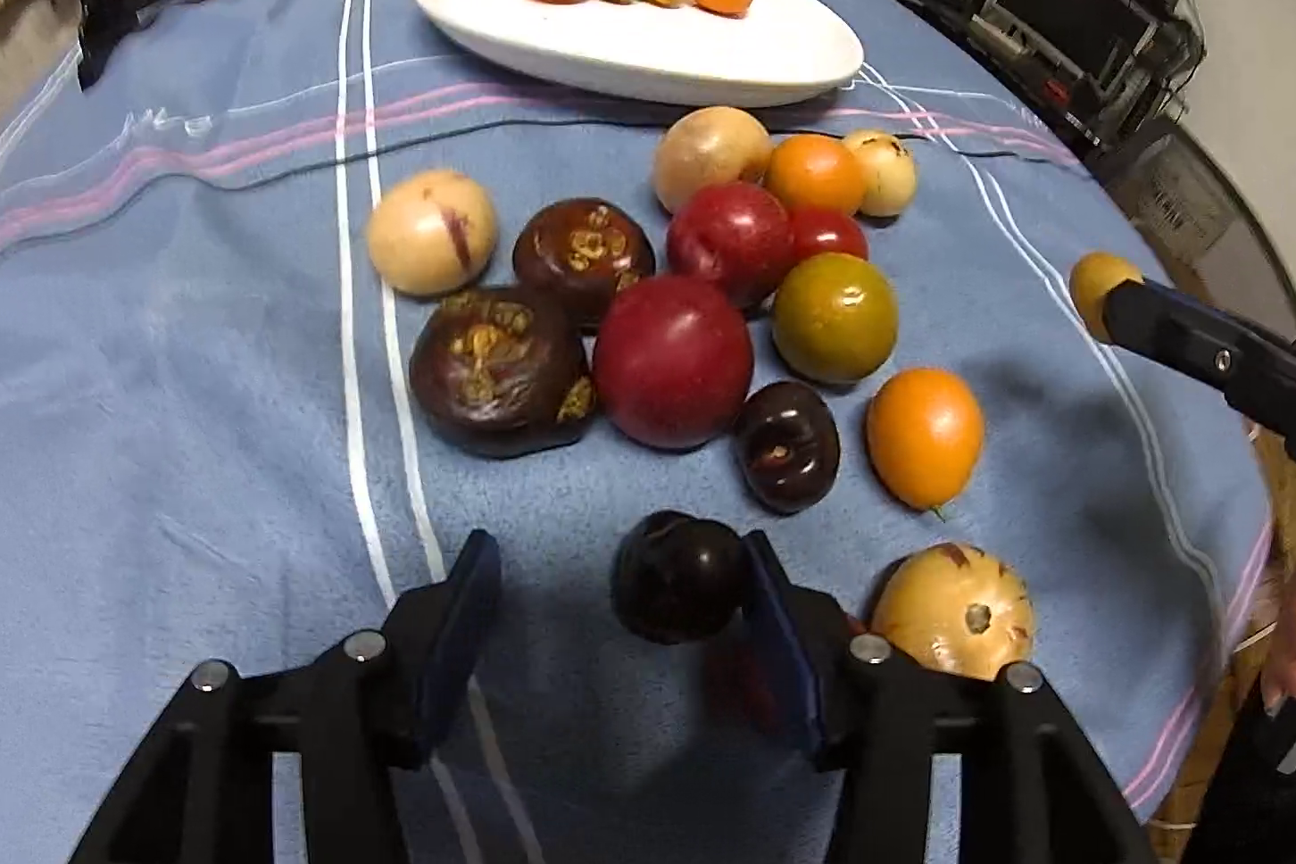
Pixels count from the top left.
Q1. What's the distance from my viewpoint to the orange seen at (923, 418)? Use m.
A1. Maybe 0.128 meters.

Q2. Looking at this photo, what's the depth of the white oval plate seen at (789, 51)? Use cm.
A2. 27.4 centimeters or so.

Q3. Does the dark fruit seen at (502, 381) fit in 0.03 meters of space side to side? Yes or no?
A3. no

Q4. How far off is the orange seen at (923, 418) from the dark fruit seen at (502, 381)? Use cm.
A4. My estimate is 10.8 centimeters.

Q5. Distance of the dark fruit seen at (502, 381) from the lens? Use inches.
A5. 4.8 inches.

